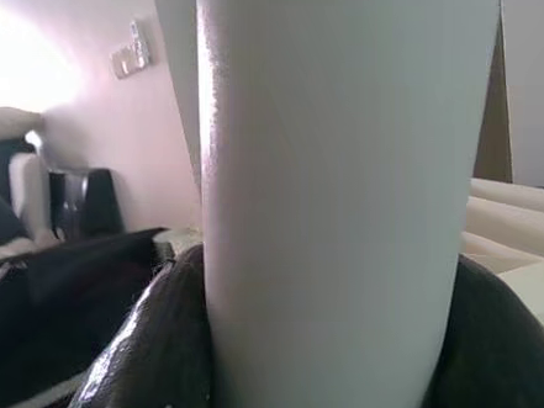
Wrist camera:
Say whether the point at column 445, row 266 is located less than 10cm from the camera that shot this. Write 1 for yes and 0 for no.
1
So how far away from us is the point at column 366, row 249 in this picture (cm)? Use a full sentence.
The point at column 366, row 249 lies at roughly 5.9cm from the camera.
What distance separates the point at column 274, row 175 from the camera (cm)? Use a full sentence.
The point at column 274, row 175 is at a depth of 5.9cm.
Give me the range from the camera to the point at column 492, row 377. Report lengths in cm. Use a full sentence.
The point at column 492, row 377 lies at roughly 6.0cm from the camera.
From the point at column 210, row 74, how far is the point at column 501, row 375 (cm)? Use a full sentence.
The real-world distance between the point at column 210, row 74 and the point at column 501, row 375 is approximately 5.2cm.
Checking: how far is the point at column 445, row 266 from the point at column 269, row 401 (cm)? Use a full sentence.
The actual distance between the point at column 445, row 266 and the point at column 269, row 401 is close to 2.9cm.
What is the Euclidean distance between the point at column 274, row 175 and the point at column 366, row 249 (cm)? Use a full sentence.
As the crow flies, the point at column 274, row 175 to the point at column 366, row 249 is 1.4cm.
